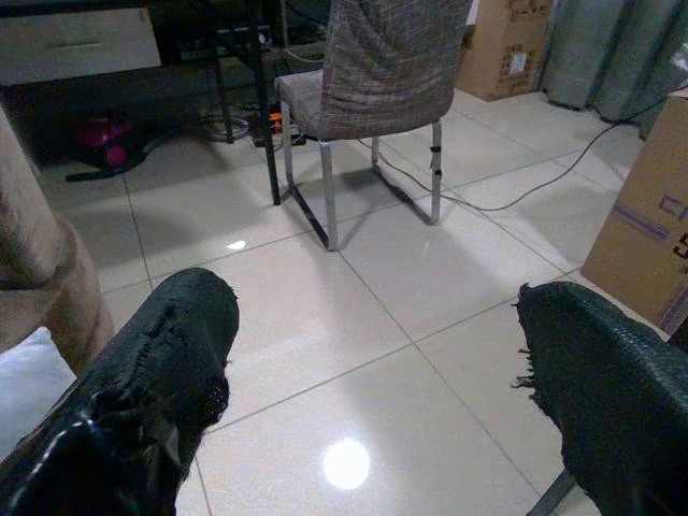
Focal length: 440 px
I'd like the distance from the camera to pixel 51,215.
1) 482 mm
2) 867 mm
3) 268 mm

2

Range to pixel 259,434?
1) 1452 mm
2) 2418 mm
3) 4025 mm
4) 873 mm

4

the depth at pixel 175,338?
1) 72 mm
2) 115 mm
3) 186 mm
4) 45 mm

1

I wonder if pixel 445,434 is further away from the camera than pixel 615,253.
1) No
2) Yes

1

Looking at this photo, what's the depth of pixel 337,362?
1) 2877 mm
2) 2025 mm
3) 1004 mm
4) 1426 mm

3

